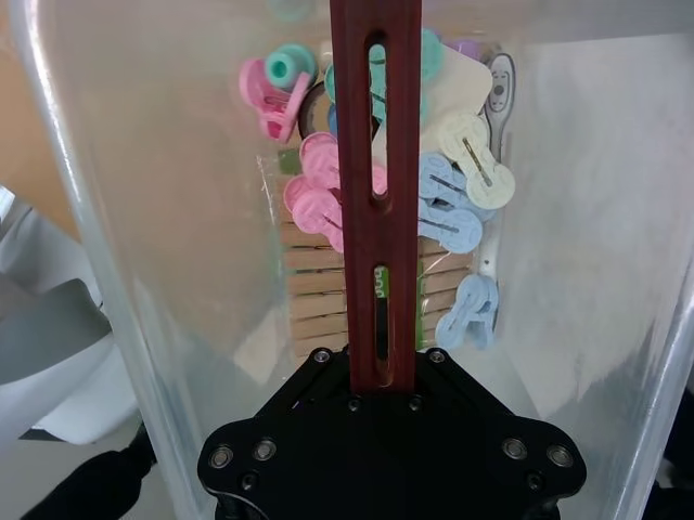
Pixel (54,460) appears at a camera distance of 1.181 metres.
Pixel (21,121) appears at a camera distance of 0.440 metres.
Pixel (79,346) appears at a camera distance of 0.490 metres.
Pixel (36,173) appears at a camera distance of 0.457 metres.
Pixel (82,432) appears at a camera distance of 0.925 metres.
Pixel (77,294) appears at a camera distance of 0.519 metres.
